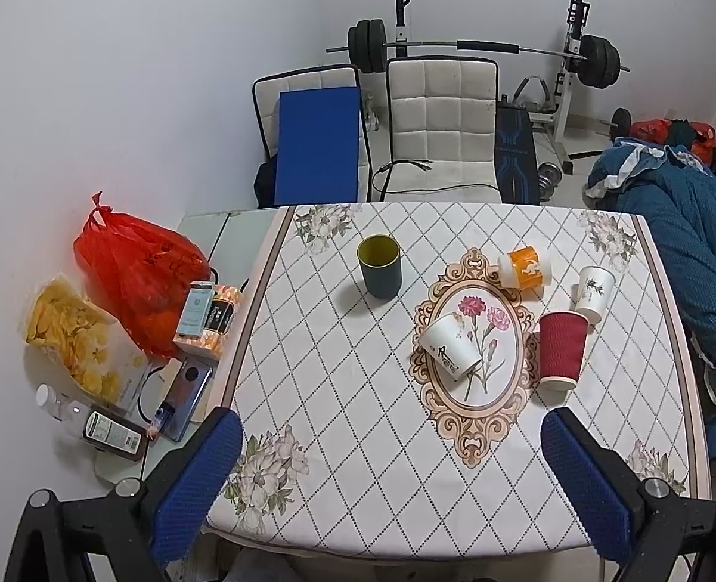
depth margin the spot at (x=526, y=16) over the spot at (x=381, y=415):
100 cm
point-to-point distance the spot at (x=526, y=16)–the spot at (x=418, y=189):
152 cm
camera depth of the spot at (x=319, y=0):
167 cm
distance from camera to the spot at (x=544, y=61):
180 cm
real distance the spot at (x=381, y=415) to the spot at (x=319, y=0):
225 cm
